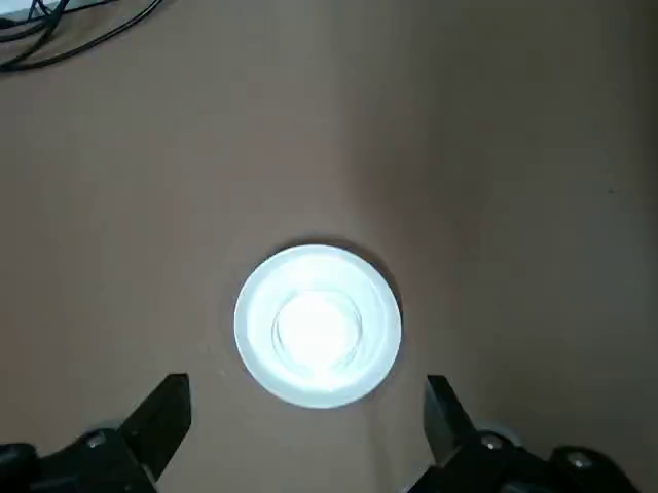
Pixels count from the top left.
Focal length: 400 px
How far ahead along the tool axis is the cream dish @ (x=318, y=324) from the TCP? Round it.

Approximately 11 in.

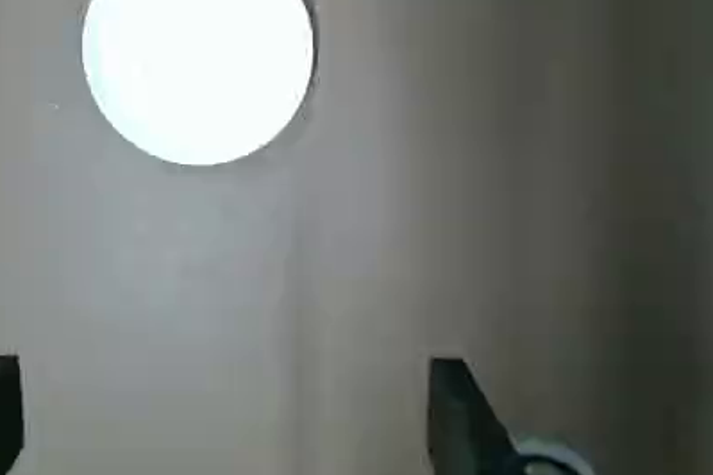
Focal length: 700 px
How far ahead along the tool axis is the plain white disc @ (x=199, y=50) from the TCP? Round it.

Approximately 17 in.

